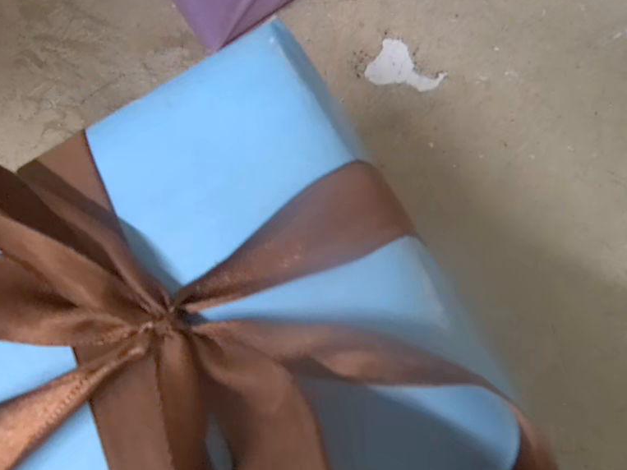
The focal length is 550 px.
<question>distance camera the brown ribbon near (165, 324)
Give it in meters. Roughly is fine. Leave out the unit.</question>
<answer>0.12</answer>
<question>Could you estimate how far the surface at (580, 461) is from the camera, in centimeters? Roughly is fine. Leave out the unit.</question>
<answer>17</answer>
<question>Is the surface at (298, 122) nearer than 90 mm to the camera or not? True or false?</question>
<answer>false</answer>
